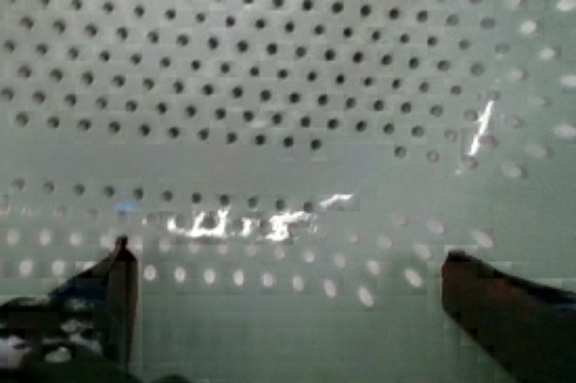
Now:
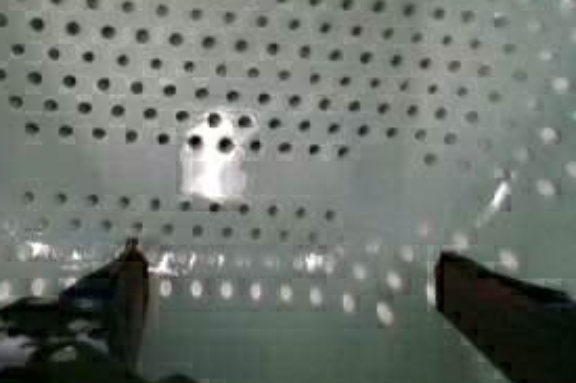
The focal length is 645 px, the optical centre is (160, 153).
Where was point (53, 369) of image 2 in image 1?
on the gripper
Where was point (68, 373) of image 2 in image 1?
on the gripper
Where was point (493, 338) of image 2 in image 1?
on the gripper
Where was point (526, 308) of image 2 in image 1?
on the gripper
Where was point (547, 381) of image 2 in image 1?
on the gripper
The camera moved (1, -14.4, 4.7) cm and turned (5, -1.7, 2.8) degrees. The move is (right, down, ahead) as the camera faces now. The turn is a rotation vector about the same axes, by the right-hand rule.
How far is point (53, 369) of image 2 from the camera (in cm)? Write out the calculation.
In image 1: it moves with the camera, so can't triangulate
Depth ≈ 10.0 cm
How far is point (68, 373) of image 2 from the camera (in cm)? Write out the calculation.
In image 1: it moves with the camera, so can't triangulate
Depth ≈ 9.8 cm
